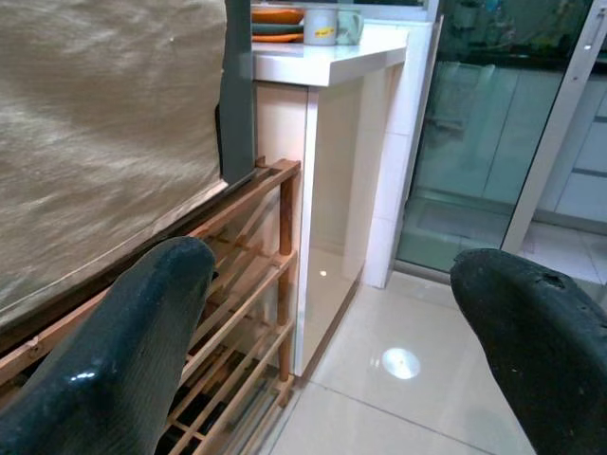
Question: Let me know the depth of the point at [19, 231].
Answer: The depth is 26.8 centimeters.

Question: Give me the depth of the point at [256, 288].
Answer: About 68.2 centimeters.

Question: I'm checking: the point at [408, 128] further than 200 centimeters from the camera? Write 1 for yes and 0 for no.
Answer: 0

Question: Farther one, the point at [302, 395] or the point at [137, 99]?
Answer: The point at [302, 395], it's more distant.

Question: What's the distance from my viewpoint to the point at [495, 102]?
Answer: About 111.3 centimeters from the camera.

